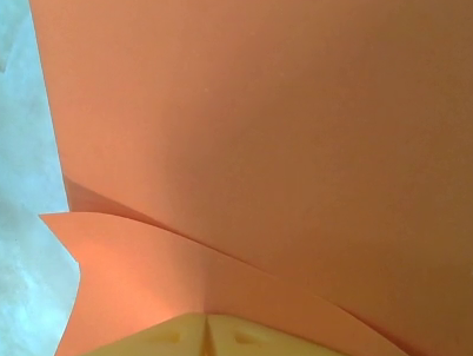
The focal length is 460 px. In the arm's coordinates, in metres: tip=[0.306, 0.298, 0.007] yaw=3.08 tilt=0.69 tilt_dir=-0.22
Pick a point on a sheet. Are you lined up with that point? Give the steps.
Sheet: pixel (302, 84)
Spot straight below the gripper: (213, 333)
Gap right in the image ~ 0.018 m
Gap up in the image ~ 0.052 m
Image right, in the arm's axes = (cos(yaw), sin(yaw)) = (cos(3.08), sin(3.08)) = (-0.998, 0.062)
Image up, in the arm's axes = (-sin(yaw), cos(yaw)) = (-0.062, -0.998)
Move = gap right * image right + gap up * image up = 0.018 * (-0.998, 0.062) + 0.052 * (-0.062, -0.998) = (-0.021, -0.051) m
Target = tip + move = (0.306, 0.298) + (-0.021, -0.051) = (0.285, 0.247) m
Distance to move = sqrt((-0.021)**2 + (-0.051)**2) = 0.055 m
Lined up (within 0.02 m)? 0.055 >= 0.02, so no
